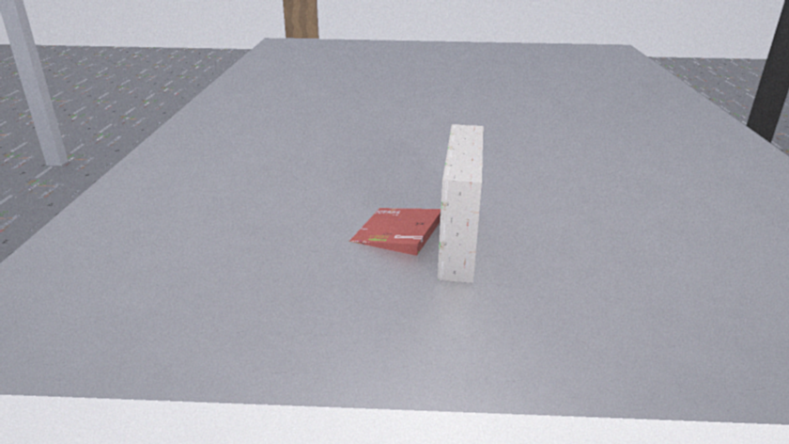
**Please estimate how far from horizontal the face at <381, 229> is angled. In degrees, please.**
10°.

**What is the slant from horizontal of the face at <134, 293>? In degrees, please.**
0°.

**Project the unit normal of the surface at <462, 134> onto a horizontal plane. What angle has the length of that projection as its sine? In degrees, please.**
0°.

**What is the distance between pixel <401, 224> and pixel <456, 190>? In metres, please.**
0.174 m.

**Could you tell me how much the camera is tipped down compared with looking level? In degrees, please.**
29°.

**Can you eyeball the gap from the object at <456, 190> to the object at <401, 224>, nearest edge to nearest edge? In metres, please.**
0.005 m.

